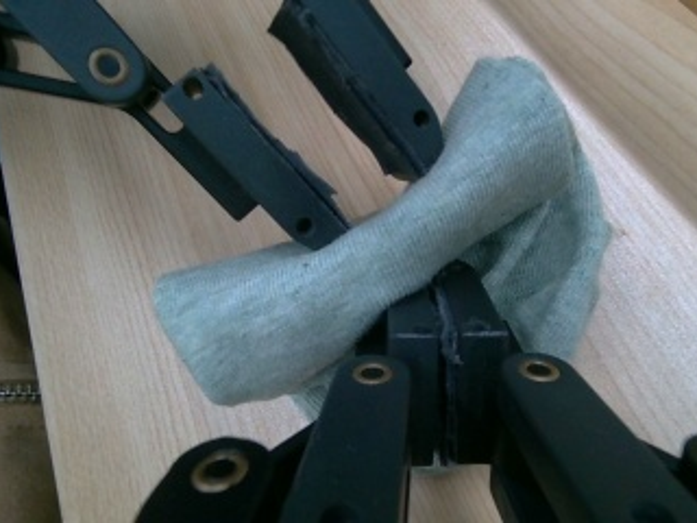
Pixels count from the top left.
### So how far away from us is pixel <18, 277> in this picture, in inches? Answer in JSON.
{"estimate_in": 7.4}

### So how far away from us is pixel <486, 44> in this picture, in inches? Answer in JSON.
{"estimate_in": 5.7}

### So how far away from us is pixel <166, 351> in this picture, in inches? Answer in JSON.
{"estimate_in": 5.3}

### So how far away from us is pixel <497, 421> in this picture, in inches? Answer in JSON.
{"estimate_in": 2.5}

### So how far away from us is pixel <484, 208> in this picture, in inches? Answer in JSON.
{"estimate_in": 2.8}

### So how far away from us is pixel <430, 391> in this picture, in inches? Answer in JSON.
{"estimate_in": 2.6}

